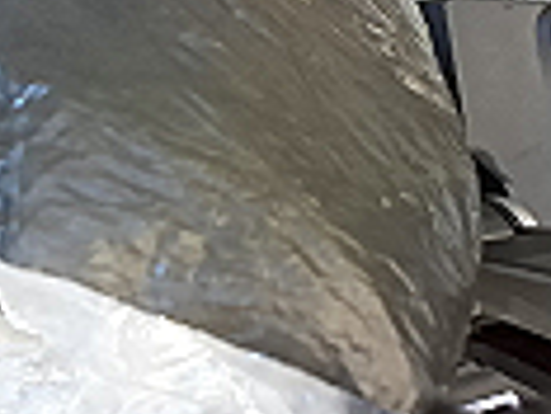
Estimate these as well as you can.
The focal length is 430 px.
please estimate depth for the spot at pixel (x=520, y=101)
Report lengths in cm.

50.1 centimetres

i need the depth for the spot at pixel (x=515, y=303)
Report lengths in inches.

8.9 inches

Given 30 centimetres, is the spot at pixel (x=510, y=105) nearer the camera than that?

no

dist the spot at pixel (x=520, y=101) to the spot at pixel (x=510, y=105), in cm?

1.5 centimetres

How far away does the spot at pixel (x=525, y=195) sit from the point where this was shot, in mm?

494 millimetres

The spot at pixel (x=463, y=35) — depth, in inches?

19.3 inches

